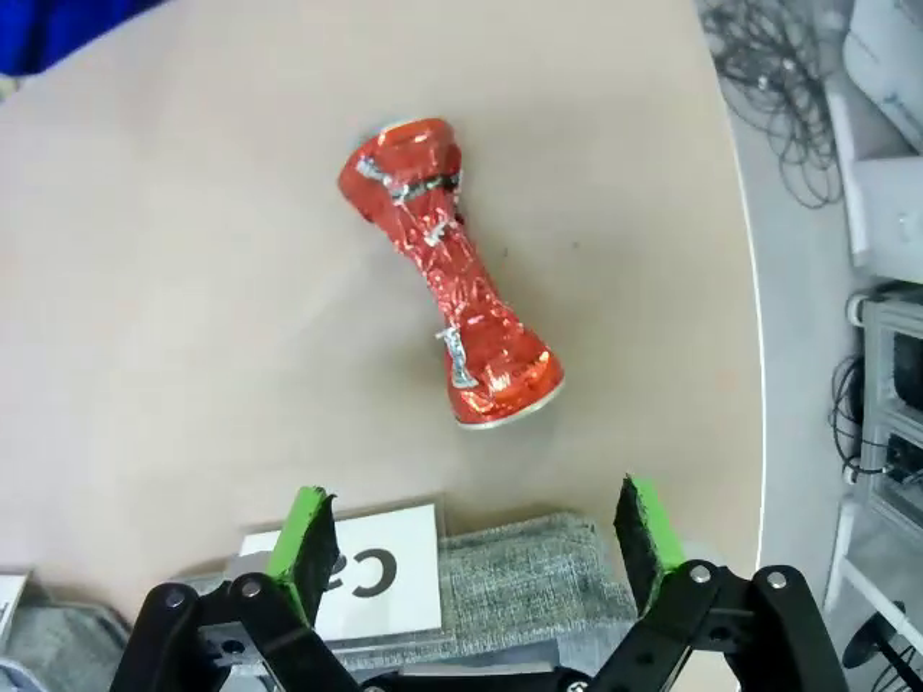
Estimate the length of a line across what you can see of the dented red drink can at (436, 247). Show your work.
Actual size ≈ 12.2 cm
Edge pixels: (382, 130), (515, 418)
Size in pixels = √((515 - 382)² + (418 - 130)²) = 317 px
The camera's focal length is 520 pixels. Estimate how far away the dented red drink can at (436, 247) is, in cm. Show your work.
Depth = focal length × actual size / size in pixels = 520 × 12.2 / 317 = 20.0 cm
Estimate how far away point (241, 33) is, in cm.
20.8
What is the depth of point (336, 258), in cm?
23.8
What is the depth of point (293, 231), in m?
0.234
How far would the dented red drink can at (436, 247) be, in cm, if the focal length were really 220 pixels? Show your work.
Depth = focal length × actual size / size in pixels = 220 × 12.2 / 317 = 8.5 cm
